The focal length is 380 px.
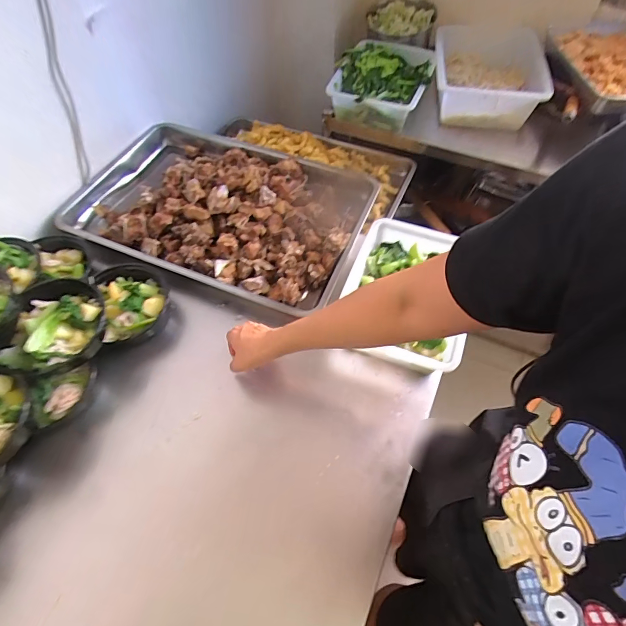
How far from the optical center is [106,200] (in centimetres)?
84.8

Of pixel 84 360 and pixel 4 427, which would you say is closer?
pixel 4 427

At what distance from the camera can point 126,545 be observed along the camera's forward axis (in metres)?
0.513

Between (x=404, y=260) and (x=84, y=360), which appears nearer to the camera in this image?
(x=84, y=360)

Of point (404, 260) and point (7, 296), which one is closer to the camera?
point (7, 296)

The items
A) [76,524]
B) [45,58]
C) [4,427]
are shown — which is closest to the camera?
[4,427]

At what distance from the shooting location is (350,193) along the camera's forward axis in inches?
33.88

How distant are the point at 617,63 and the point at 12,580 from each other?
1.681m

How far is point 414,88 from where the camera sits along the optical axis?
40.17 inches

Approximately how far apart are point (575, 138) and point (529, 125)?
127 millimetres

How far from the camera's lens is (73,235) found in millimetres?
766

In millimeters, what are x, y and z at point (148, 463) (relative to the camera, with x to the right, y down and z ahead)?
(-250, 228, 571)

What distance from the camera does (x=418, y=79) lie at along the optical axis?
3.378 feet

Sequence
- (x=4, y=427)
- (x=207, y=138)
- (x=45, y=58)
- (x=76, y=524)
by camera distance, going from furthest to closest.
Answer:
(x=207, y=138) > (x=45, y=58) > (x=76, y=524) > (x=4, y=427)

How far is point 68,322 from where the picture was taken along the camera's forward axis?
580 mm

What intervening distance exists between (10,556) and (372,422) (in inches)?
22.54

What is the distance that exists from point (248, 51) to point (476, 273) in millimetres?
1164

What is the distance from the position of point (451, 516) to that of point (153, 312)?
55.3 centimetres

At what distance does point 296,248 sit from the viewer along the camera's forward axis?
755mm

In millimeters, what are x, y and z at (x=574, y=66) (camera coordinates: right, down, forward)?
(686, -648, 983)

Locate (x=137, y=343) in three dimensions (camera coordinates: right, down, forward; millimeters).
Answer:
(-317, 55, 678)

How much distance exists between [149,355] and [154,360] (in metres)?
0.014

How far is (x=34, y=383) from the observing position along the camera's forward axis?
577mm
